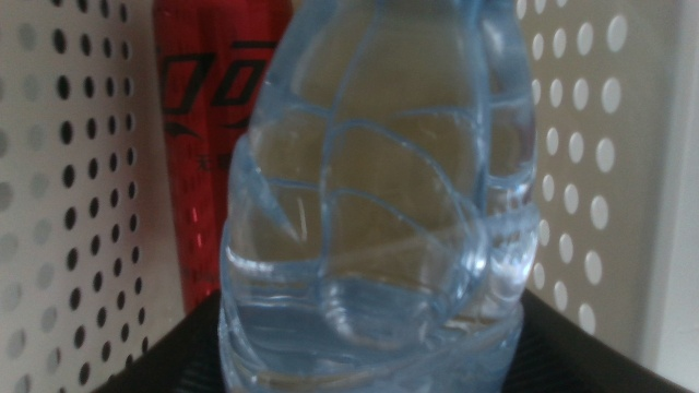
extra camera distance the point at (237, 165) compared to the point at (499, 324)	0.083 metres
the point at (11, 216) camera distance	0.154 metres
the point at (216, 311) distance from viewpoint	0.104 metres
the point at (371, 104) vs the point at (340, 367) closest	the point at (340, 367)
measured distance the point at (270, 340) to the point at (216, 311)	0.032 metres
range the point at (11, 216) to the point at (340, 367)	0.112 metres
